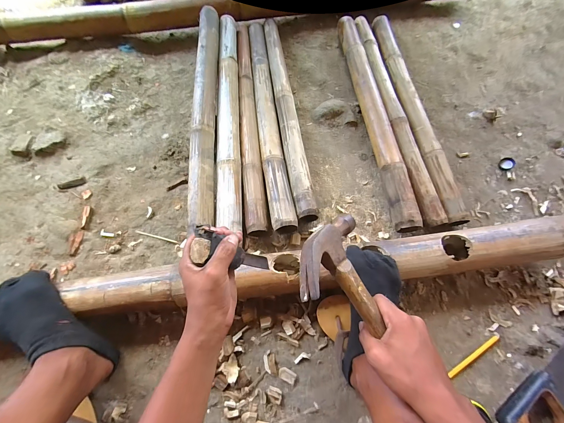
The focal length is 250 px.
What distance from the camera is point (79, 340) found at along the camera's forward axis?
1.254 feet

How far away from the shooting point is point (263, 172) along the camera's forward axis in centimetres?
54.1

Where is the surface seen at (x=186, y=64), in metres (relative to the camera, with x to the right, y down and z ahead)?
(-0.285, -0.440, 0.736)

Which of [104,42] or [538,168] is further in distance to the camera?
[104,42]

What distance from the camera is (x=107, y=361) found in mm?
411

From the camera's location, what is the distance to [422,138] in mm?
592

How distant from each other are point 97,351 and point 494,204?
861 mm

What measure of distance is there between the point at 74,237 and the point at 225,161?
0.353 meters

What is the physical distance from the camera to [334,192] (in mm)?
566

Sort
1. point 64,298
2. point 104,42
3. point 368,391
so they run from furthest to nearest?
1. point 104,42
2. point 64,298
3. point 368,391

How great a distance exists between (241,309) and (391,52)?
0.776 meters

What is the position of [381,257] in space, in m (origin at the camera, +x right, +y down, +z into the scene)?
(0.171, 0.078, 0.423)

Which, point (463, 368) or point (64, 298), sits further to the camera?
point (463, 368)

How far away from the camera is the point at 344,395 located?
17.22 inches

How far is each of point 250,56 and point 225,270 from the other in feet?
2.088

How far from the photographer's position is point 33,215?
0.548 meters

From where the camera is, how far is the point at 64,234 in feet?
1.684

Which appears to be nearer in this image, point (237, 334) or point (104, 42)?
point (237, 334)

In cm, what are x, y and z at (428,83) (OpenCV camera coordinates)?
(42.1, -36.8, 70.8)

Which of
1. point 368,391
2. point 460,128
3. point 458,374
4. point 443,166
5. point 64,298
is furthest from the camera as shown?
point 460,128

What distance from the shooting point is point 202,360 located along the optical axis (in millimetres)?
269

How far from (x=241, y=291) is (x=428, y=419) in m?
0.292

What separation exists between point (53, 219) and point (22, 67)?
0.521 meters
